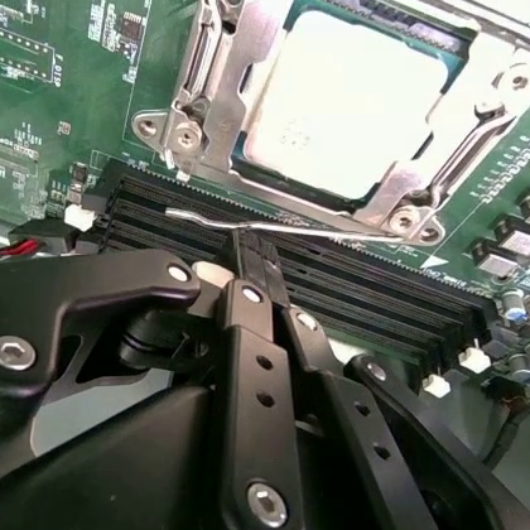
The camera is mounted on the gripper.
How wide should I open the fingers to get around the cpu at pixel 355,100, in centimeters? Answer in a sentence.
To fit around the cpu at pixel 355,100, the fingers should spread 4.4 centimeters.
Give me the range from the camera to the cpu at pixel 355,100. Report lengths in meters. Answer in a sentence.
In camera coordinates, the cpu at pixel 355,100 has a depth of 0.123 meters.
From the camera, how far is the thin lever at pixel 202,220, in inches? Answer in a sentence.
The thin lever at pixel 202,220 is at a depth of 6.5 inches.
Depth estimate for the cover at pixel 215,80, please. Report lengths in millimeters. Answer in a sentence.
The cover at pixel 215,80 has a depth from the camera of 128 millimeters.
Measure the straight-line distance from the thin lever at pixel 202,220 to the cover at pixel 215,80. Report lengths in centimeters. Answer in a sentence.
The actual distance between the thin lever at pixel 202,220 and the cover at pixel 215,80 is close to 4.8 centimeters.
